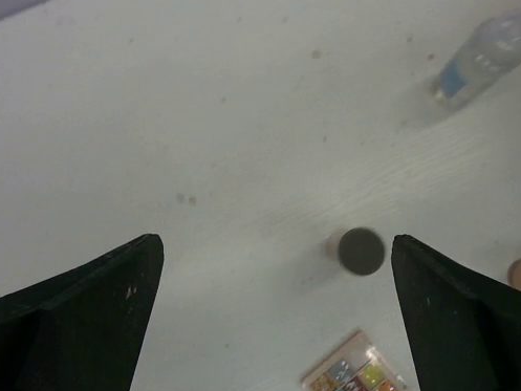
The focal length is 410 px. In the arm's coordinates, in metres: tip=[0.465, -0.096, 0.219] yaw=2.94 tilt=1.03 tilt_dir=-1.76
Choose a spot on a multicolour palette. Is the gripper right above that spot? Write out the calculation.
Multicolour palette: at (353, 384)
Spot straight below the gripper: (291, 252)
Gap right in the image ≈ 0.054 m
Gap up in the image ≈ -0.114 m
Image right, in the arm's axes = (cos(yaw), sin(yaw)) = (cos(2.94), sin(2.94)) = (-0.980, 0.200)
Image up, in the arm's axes = (-sin(yaw), cos(yaw)) = (-0.200, -0.980)
Move = gap right × image right + gap up × image up = 0.054 × (-0.980, 0.200) + (-0.114) × (-0.200, -0.980) = (-0.030, 0.123) m
New position = tip + move = (0.465, -0.096) + (-0.030, 0.123) = (0.435, 0.027) m
Length of the move = √((-0.030)² + 0.123²) = 0.127 m
Lined up (within 0.02 m)? 0.127 ≥ 0.02, so no
